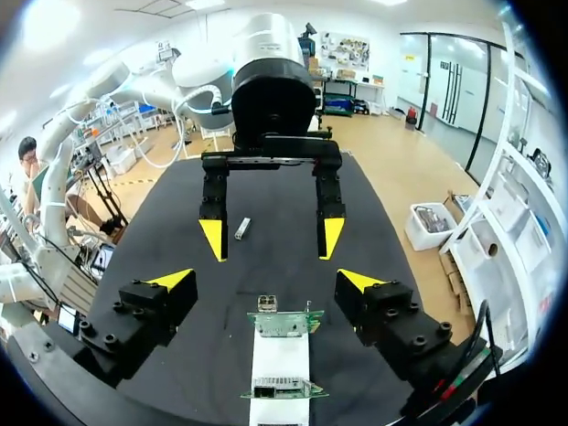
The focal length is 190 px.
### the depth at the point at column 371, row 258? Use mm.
343 mm.

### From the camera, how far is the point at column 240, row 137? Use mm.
168 mm.

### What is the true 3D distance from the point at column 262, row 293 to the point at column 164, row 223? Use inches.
12.0 in.

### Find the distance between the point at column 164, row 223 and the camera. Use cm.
41.5 cm.

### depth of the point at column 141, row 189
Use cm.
182.4 cm.

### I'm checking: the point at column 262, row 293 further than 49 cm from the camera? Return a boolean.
False

